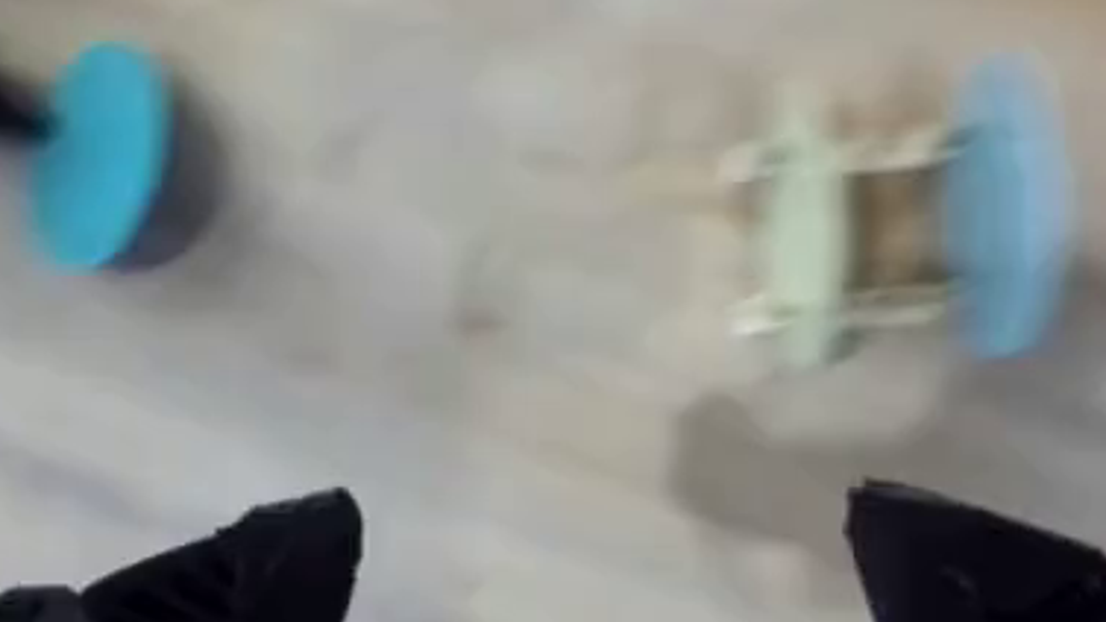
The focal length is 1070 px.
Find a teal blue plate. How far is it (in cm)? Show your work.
Position in the image: (98, 174)
Endpoints: (74, 267), (132, 49)
Apparent size = sqrt((132 - 74)^2 + (267 - 49)^2) = 226 px
Physical size ≈ 11.2 cm
Distance from the camera = focal length * physical size / apparent size = 1070 * 11.2 / 226 = 53.0 cm
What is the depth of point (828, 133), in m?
0.477
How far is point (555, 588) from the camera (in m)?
0.518
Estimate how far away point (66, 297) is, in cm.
55.6
